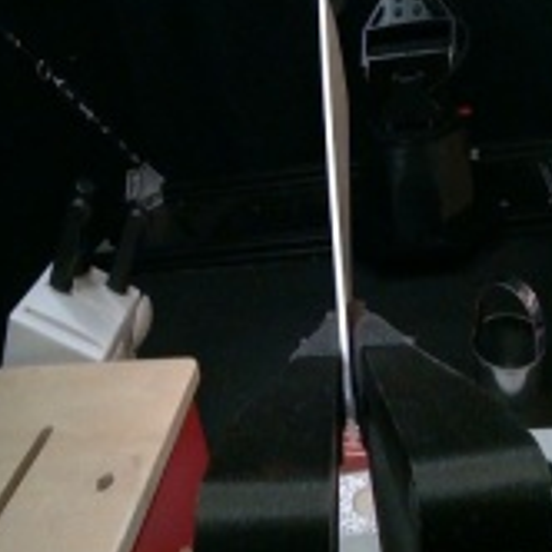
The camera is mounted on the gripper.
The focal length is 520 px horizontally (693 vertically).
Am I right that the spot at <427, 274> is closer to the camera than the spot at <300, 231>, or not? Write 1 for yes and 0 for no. 1
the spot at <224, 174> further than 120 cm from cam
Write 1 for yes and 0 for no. 0
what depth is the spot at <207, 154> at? 70.8 cm.
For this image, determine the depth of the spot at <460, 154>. 48.5 cm.
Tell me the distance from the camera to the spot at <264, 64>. 65.0 cm.
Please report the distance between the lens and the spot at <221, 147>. 70.1 cm.
